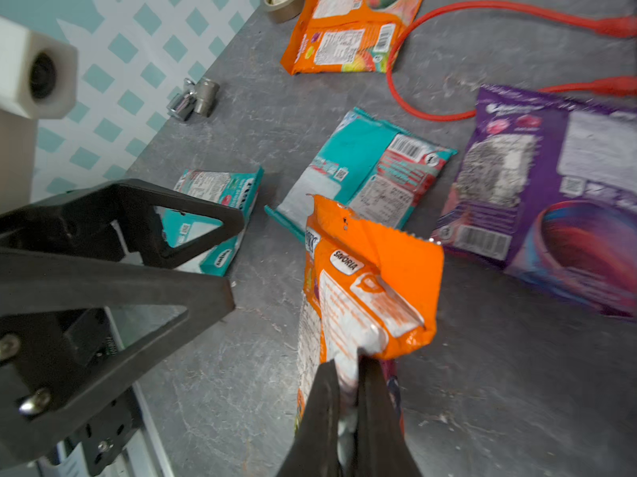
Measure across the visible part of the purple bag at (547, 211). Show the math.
Real size ≈ 14.7 cm
Opposite edges: (531, 283), (572, 99)
Apparent size = sqrt((572 - 531)^2 + (283 - 99)^2) = 189 px
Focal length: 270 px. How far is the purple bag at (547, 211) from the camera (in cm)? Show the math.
Distance = focal length * real size / apparent size = 270 * 14.7 / 189 = 21.0 cm
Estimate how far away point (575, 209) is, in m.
0.188
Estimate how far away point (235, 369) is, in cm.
27.0
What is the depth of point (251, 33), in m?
0.470
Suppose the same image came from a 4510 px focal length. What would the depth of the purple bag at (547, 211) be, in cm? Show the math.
Distance = focal length * real size / apparent size = 4510 * 14.7 / 189 = 350.8 cm
